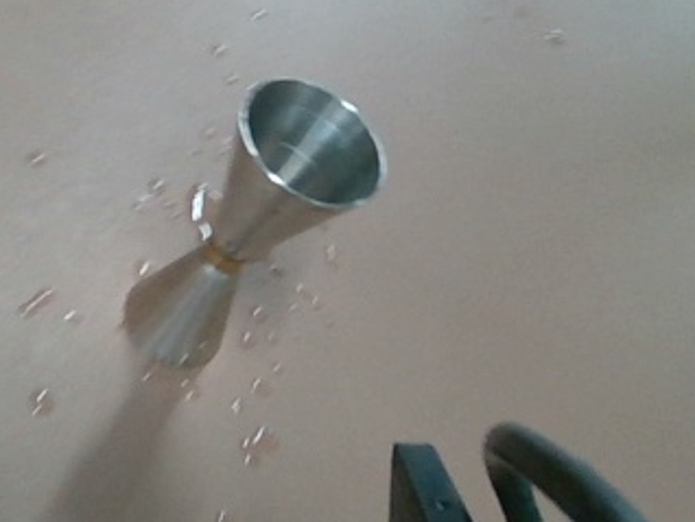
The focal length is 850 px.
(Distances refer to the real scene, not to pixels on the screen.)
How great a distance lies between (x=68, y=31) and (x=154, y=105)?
0.182 ft

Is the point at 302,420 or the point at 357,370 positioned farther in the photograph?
the point at 357,370

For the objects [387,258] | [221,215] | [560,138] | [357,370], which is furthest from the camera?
[560,138]

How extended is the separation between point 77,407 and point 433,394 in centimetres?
15.8

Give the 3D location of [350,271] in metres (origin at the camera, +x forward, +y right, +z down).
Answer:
(0.396, 0.001, 0.004)

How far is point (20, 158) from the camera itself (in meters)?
0.333

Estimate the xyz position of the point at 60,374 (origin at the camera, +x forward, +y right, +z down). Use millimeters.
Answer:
(297, -103, 41)

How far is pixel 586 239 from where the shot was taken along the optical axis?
1.639 ft

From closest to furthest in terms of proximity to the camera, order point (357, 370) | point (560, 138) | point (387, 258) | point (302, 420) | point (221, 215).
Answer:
point (221, 215)
point (302, 420)
point (357, 370)
point (387, 258)
point (560, 138)

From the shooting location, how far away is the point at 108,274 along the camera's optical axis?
32.8cm

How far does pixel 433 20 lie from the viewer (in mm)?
549

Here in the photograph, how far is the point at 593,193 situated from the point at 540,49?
12.3 cm

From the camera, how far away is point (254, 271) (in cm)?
36.7

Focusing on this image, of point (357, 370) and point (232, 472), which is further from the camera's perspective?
point (357, 370)

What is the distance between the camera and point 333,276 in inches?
15.29

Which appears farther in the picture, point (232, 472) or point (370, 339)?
point (370, 339)

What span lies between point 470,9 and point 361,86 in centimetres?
14.8

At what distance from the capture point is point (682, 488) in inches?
16.95

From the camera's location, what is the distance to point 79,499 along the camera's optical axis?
0.918 feet

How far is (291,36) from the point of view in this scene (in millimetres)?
465

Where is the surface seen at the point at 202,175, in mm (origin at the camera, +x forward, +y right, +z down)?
(378, -66, -39)

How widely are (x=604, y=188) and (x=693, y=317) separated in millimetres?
88

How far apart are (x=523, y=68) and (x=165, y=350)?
34.7cm
